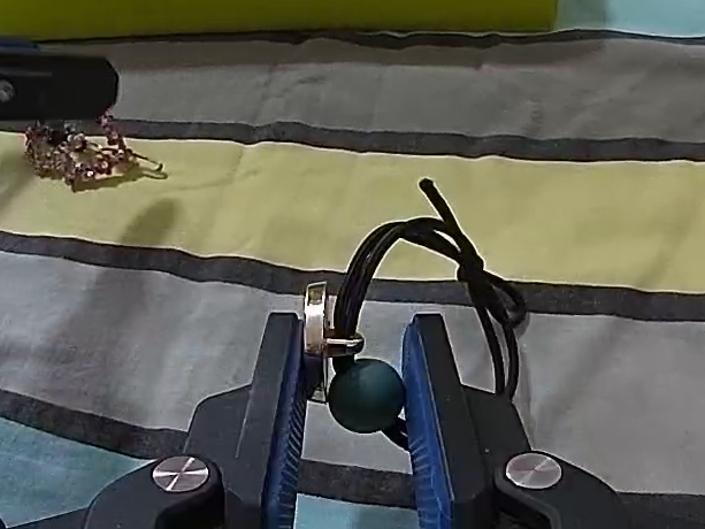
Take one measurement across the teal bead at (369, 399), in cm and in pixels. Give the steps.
Actual size ~ 1.3 cm
Endpoints: (340, 370), (392, 422)
Size in the image = sqrt((392 - 340)**2 + (422 - 370)**2) = 74 px
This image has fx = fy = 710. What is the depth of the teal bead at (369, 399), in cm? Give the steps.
Depth = focal length * actual size / size in the image = 710 * 1.3 / 74 = 12.5 cm
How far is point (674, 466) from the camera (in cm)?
12.6
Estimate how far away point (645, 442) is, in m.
0.13
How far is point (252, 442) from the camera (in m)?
0.09
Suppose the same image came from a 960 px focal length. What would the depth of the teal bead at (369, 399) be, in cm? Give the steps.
Depth = focal length * actual size / size in the image = 960 * 1.3 / 74 = 16.9 cm
